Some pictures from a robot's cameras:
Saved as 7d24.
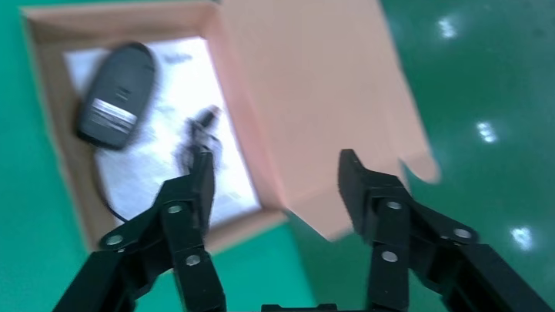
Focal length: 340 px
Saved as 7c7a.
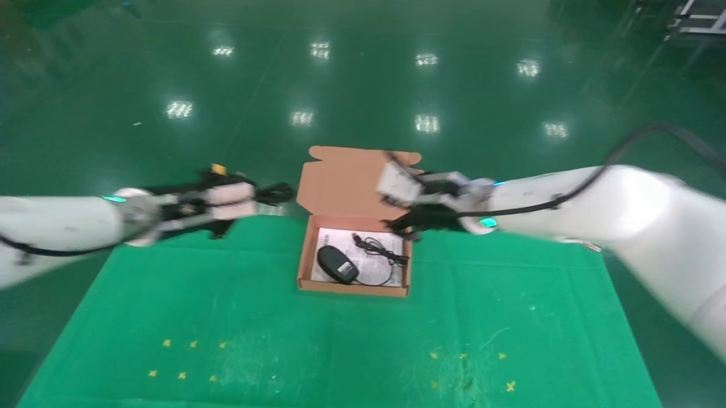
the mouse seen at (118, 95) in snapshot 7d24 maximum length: 0.113 m
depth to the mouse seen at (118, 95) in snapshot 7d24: 0.323 m
